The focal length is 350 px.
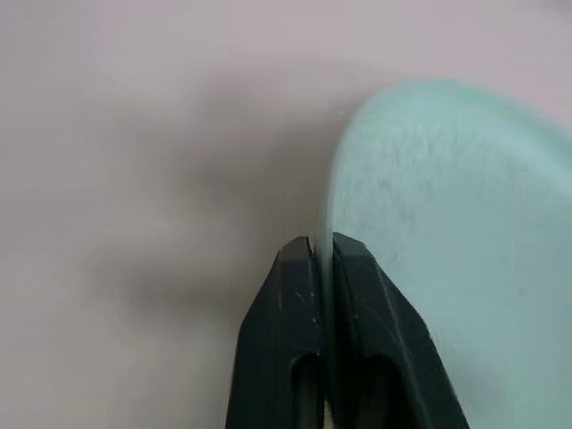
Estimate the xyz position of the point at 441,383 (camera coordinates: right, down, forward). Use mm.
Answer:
(26, 28, 58)

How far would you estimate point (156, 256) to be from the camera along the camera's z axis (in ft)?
0.391

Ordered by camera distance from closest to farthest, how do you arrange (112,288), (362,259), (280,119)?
(362,259), (112,288), (280,119)

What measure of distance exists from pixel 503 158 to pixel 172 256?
0.156 m

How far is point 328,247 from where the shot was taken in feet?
0.276

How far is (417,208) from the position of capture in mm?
133

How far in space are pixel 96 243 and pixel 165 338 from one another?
0.040 meters

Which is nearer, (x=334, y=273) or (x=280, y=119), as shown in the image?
(x=334, y=273)

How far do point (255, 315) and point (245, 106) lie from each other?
12.0 cm

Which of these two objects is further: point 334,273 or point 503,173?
point 503,173

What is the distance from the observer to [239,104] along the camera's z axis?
164 mm

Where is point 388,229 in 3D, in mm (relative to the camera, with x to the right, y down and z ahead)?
(36, 4, 123)

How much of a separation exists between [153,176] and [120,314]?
0.053 metres

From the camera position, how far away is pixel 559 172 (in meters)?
0.177

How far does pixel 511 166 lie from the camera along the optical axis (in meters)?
0.167

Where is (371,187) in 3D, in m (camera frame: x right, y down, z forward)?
(0.031, -0.011, 0.129)

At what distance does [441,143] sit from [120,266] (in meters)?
0.136

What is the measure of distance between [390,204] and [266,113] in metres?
0.073

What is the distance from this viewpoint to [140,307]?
0.361 feet

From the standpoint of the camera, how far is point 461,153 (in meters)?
0.156

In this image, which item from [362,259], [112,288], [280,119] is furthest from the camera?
[280,119]

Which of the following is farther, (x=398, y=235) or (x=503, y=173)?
(x=503, y=173)

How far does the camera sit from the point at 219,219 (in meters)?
0.131
